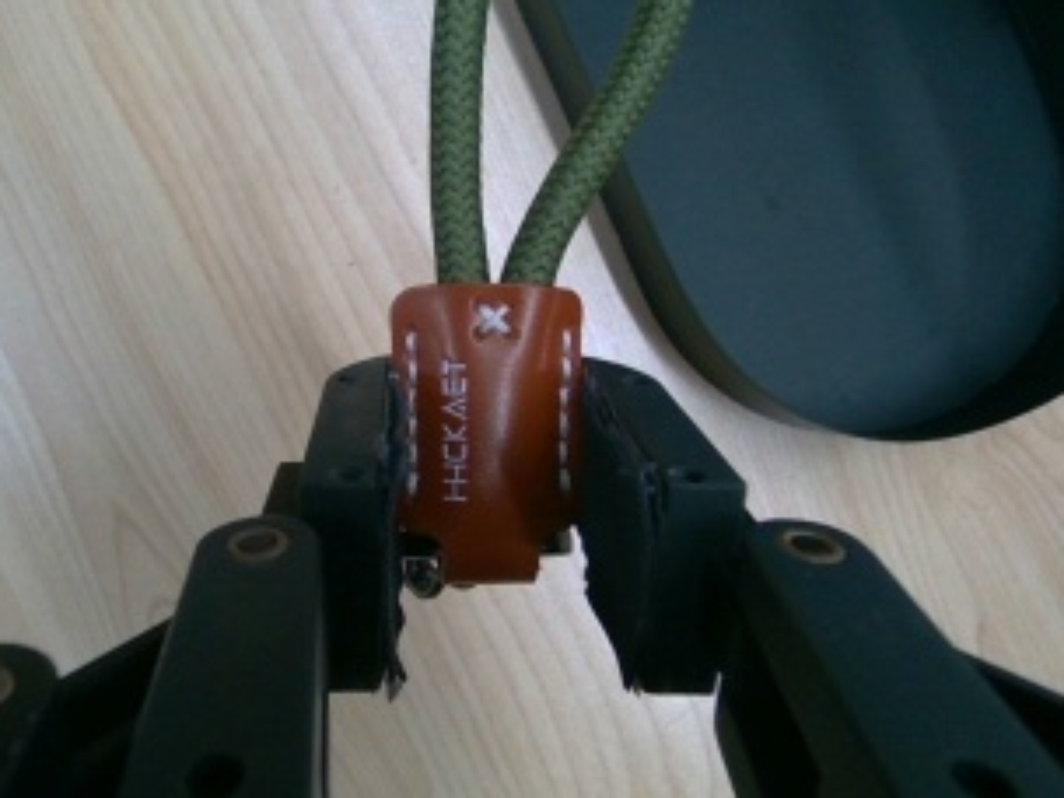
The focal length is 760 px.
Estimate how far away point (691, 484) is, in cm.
7.2
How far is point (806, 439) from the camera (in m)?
0.24
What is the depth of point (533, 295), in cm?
8.7
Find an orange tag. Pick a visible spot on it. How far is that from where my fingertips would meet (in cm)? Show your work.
Where the fingertips would meet: at (482, 421), depth ≈ 11.2 cm
Orange tag: at (488, 362), depth ≈ 8.8 cm
Forward = object depth − fingertip depth = 8.8 − 11.2 = -2.4 cm
Right of the fingertips ≈ -0.1 cm
Down from the fingertips ≈ -0.8 cm
Distance = √(forward² + right² + down²) = √((-2.4)² + (-0.1)² + (-0.8)²) = 2.5 cm
